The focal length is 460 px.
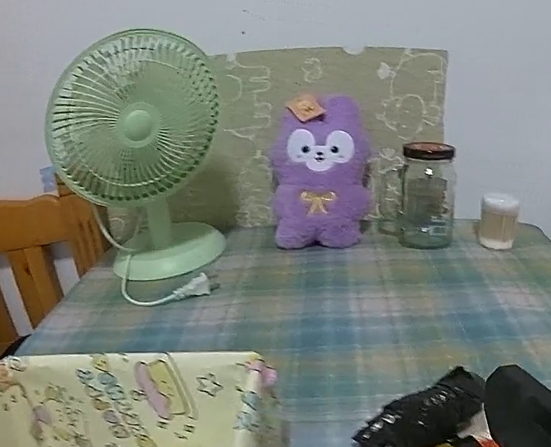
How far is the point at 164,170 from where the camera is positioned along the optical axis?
1.776 ft

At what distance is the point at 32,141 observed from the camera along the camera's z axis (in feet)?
2.419

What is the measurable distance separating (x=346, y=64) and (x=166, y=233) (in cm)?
35.5

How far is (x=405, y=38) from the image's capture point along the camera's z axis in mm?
636

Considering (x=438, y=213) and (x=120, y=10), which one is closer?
(x=438, y=213)

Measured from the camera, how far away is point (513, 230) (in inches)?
23.11

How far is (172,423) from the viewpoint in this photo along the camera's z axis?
26.6cm

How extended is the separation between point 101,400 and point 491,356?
327 millimetres

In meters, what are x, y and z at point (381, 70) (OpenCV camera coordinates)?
(0.147, -0.235, 0.656)

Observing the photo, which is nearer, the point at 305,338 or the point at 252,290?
the point at 305,338

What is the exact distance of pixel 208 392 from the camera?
0.843ft

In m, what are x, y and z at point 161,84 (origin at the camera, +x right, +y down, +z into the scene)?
(-0.135, -0.163, 0.510)

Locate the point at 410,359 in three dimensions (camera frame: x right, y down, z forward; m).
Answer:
(0.119, 0.119, 0.383)

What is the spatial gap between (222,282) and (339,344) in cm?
20.4

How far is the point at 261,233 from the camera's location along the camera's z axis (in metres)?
0.715

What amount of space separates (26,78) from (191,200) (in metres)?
0.387

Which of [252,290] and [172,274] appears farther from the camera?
[172,274]

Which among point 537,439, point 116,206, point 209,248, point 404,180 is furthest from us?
point 209,248

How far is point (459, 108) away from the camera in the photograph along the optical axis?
0.657m

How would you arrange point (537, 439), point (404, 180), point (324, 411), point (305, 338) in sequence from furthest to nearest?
point (404, 180), point (305, 338), point (324, 411), point (537, 439)

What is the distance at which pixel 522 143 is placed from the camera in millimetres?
659

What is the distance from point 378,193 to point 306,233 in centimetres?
15.6

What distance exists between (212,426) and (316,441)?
0.086 m
